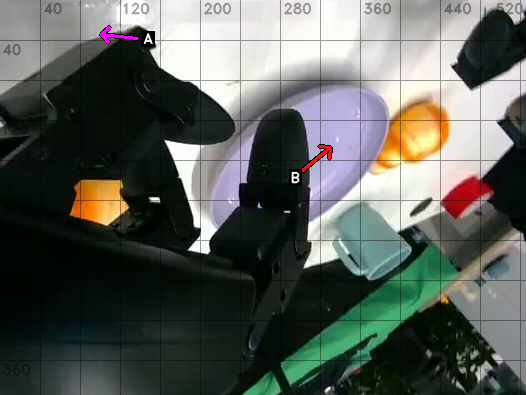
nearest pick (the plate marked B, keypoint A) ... Keypoint A
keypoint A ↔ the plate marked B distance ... 23.7 cm
